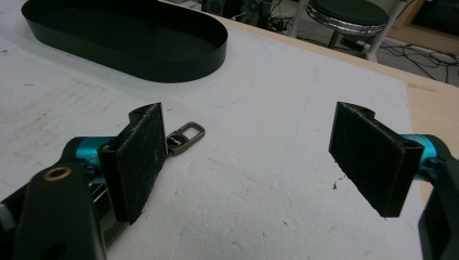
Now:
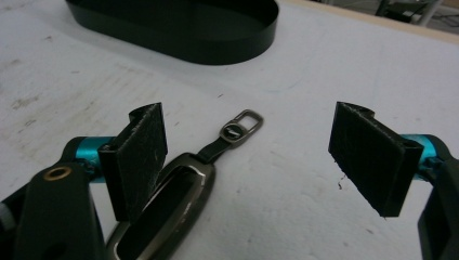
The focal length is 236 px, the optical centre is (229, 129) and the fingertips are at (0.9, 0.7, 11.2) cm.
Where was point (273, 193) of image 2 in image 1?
[207, 194]
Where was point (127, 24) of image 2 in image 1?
[85, 43]
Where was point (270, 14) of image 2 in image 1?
[219, 38]
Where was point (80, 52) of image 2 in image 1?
[37, 66]
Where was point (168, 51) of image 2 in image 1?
[124, 69]
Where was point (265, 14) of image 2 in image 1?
[216, 38]
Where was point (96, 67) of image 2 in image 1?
[52, 81]
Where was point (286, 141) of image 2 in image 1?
[223, 149]
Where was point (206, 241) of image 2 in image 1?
[141, 235]
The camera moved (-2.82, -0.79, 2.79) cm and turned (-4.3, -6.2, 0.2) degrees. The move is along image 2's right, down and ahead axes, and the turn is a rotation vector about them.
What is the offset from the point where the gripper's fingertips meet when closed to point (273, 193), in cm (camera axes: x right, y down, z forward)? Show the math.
Match in image 1: (207, 194)
Lens distortion: small
Corrected for the turn = (207, 194) rotated by (4.3, 6.2, -0.2) degrees = (233, 175)
Disparity in x = 233 - 273 = -40 px
Pixels from centre = 233 - 229 = 4 px
Depth = (focal length * move right - pixels from centre * move ahead) / disparity = (236 * (-2.82) - 4 * 2.79) / (-40) = (-665.52 - 11.16) / (-40) = -676.68 / (-40) = 16.9 cm
Right of the camera = (x - centre x) * depth / focal length = (273 - 229) * 16.9 / 236 = 3.2 cm
Down from the camera = (y - centre y) * depth / focal length = (193 - 129) * 16.9 / 236 = 4.6 cm
From the fingertips = (right, down, depth) - fingertips = (3.2, 4.6, 16.9) - (0.9, 0.7, 11.2) = (2.3, 3.9, 5.7) cm
Between the fingers? no
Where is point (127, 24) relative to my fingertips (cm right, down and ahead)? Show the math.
Match in image 1: (85, 43)
Lens distortion: small
Corrected for the turn = (85, 43) rotated by (4.3, 6.2, -0.2) degrees = (114, 28)
Disparity in x = 114 - 127 = -13 px
Pixels from centre = 114 - 229 = -115 px
Depth = (focal length * move right - pixels from centre * move ahead) / disparity = (236 * (-2.82) - (-115) * 2.79) / (-13) = (-665.52 - (-320.85)) / (-13) = -344.67 / (-13) = 26.5 cm
Right of the camera = (x - centre x) * depth / focal length = (127 - 229) * 26.5 / 236 = -11.5 cm
Down from the camera = (y - centre y) * depth / focal length = (24 - 129) * 26.5 / 236 = -11.8 cm
From the fingertips = (right, down, depth) - fingertips = (-11.5, -11.8, 26.5) - (0.9, 0.7, 11.2) = (-12.4, -12.5, 15.3) cm
Between the fingers? no
